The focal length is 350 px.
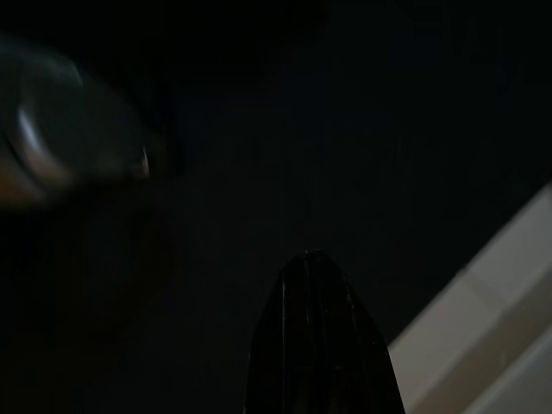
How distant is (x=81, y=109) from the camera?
25.5 centimetres

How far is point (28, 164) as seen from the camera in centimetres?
22.4

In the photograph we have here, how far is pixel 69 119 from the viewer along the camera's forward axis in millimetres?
242

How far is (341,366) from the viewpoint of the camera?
67 millimetres

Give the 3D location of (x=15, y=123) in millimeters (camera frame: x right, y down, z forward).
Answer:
(-161, -49, 216)

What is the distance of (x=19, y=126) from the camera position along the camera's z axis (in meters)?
0.216

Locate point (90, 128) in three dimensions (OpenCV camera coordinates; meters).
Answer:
(-0.139, -0.055, 0.260)

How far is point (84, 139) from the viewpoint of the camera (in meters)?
0.254

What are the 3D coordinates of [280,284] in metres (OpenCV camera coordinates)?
(0.001, 0.020, 0.087)

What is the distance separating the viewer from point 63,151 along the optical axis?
0.235 m

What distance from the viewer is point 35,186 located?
9.18 inches

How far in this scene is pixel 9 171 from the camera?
22.2cm
